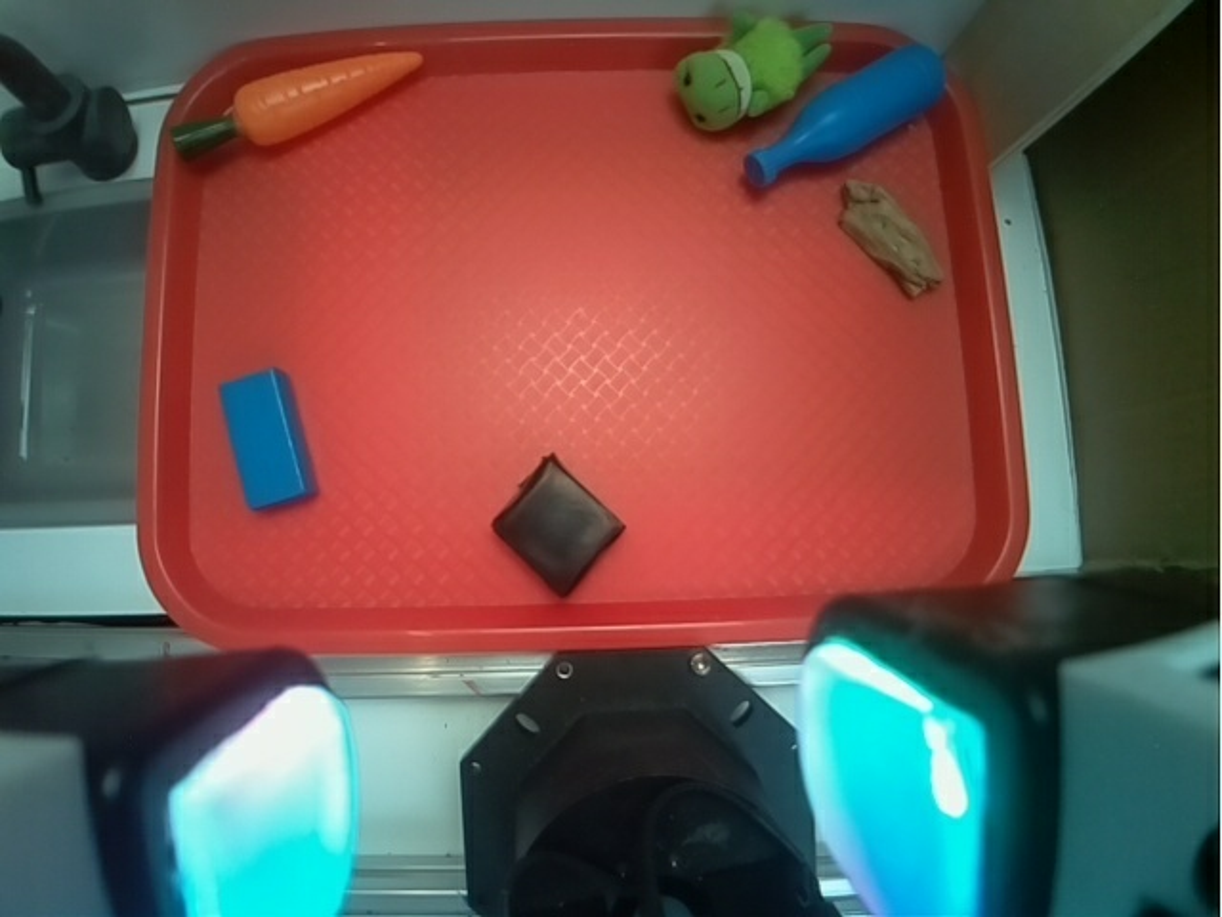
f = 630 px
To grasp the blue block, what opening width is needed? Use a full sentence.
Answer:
A grasp on the blue block requires a jaw opening of about 0.034 meters.
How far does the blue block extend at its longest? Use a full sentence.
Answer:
Lengthwise, the blue block comes in at around 0.062 meters.
